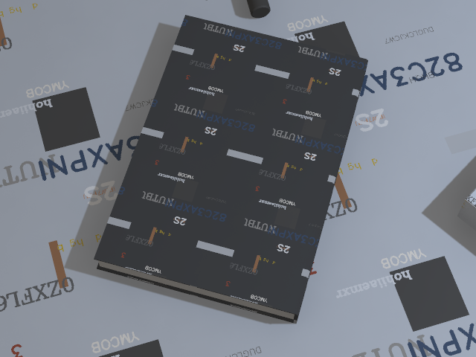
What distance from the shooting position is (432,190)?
72.0cm

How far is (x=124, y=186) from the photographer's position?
70.0 centimetres

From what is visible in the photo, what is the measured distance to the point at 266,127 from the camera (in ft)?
2.366

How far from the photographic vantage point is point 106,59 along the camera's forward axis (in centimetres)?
76.5

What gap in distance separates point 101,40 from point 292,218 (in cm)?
20.0

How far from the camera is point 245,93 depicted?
73.3 cm

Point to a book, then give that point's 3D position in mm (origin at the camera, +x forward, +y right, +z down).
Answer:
(234, 169), at (707, -2, -6)

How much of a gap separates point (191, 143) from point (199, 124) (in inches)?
0.60

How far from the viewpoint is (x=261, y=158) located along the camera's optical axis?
27.97 inches

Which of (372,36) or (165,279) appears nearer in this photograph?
(165,279)

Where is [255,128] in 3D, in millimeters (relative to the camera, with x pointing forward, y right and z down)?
(721, 12, -34)

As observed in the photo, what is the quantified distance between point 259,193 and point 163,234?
6.8 cm

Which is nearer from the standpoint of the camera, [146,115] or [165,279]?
[165,279]

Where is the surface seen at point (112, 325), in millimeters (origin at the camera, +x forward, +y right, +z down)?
(676, -79, 92)

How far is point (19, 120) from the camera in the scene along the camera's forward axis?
74.2 centimetres

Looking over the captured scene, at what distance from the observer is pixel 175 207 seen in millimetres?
694

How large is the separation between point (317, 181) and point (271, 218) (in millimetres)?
41

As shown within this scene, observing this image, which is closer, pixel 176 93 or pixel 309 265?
pixel 309 265
